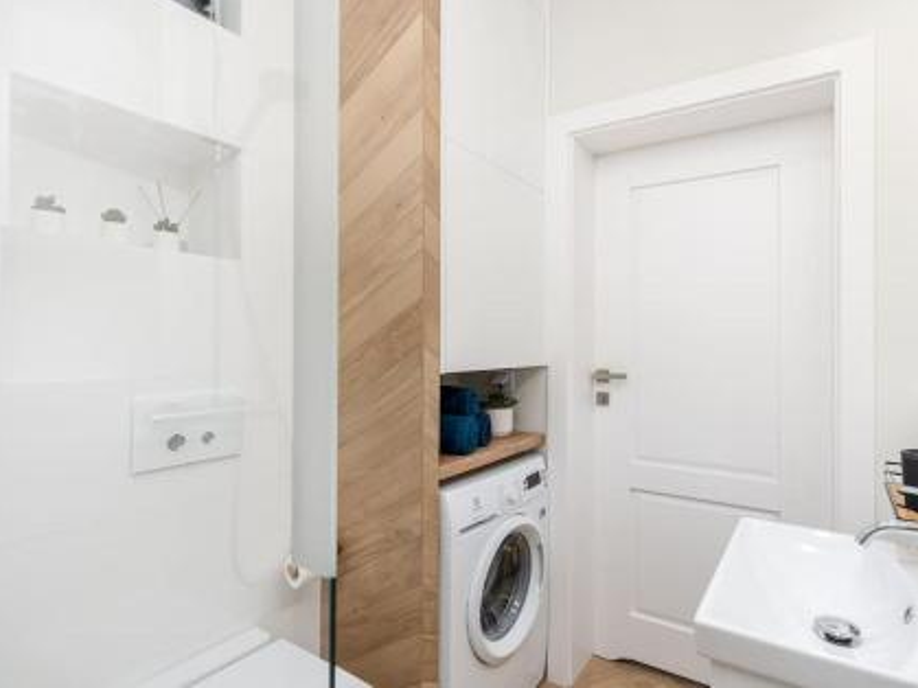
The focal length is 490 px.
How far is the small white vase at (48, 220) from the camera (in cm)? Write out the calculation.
Edge pixels: (31, 219), (65, 219)
Physical size ≈ 6.1 cm
Size in the image = 65 − 31 = 34 px
Distance from the camera = focal length × physical size ÷ size in the image = 490 × 6.1 ÷ 34 = 87.9 cm
